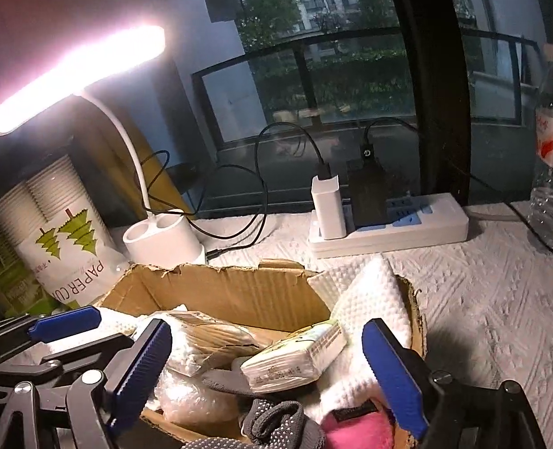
For this image, determine the depth of point [78, 287]. Roughly is fine.
Roughly 30 cm

Need depth of point [214, 163] from the camera. Roughly is fine.
Roughly 48 cm

From the camera's point of view, how much farther is point [315, 234] than point [118, 69]? Roughly is fine.
Roughly 15 cm

If I'm looking through this camera, how far away is point [46, 257]? Roughly is fine.
Roughly 26 cm

